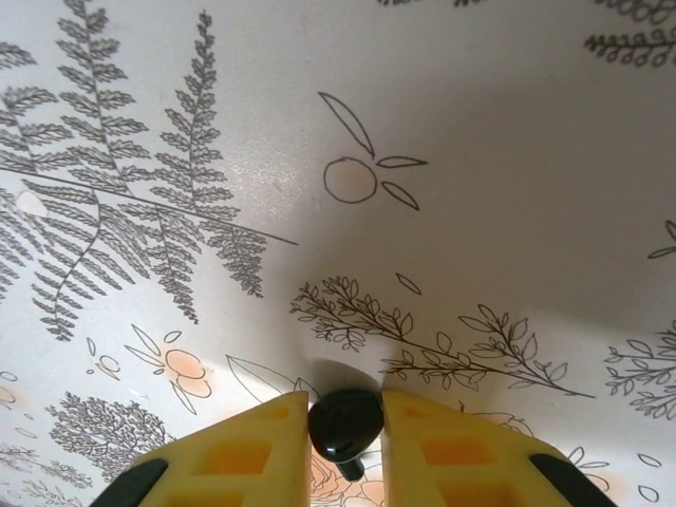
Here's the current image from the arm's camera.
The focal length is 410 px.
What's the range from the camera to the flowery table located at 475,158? 59 mm
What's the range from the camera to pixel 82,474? 157 mm
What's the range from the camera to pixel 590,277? 65 mm
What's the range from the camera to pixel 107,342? 105 mm
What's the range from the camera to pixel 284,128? 63 mm
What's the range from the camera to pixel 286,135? 64 mm
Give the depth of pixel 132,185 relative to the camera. 76 mm
